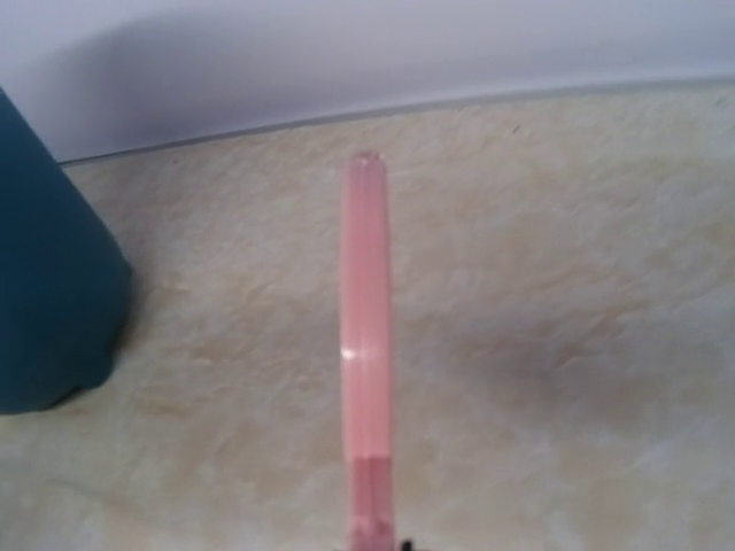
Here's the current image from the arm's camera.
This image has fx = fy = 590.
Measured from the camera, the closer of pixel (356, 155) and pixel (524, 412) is pixel (524, 412).
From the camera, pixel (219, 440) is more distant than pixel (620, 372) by 69 mm.
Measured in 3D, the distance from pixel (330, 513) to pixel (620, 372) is 187 mm.
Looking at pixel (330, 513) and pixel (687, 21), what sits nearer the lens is pixel (330, 513).
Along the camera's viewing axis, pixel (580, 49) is 488 mm out.
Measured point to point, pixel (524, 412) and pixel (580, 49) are 341 mm apart.
